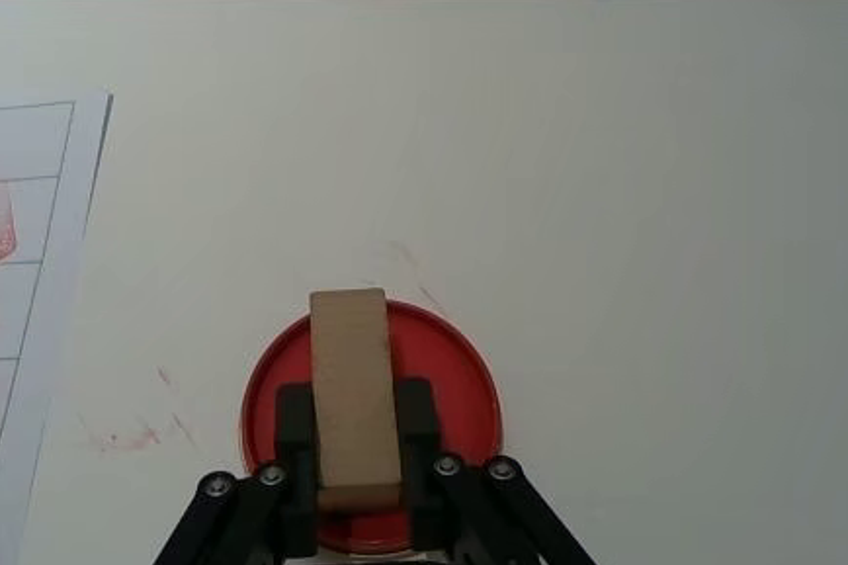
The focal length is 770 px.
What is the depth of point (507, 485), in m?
0.145
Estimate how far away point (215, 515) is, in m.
0.140
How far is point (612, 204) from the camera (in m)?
0.239
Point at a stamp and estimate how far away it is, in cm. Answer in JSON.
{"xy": [352, 370], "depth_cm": 17.3}
